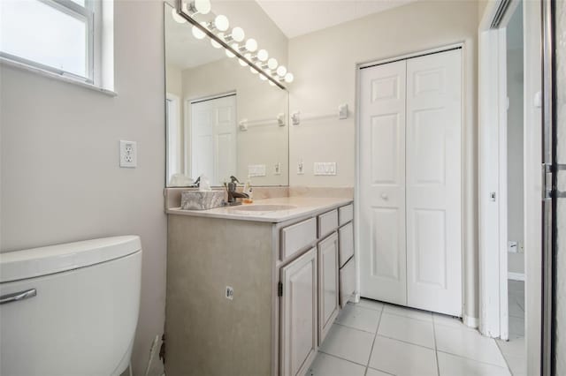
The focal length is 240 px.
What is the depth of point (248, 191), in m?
1.630
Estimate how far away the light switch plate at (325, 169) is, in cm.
213.3
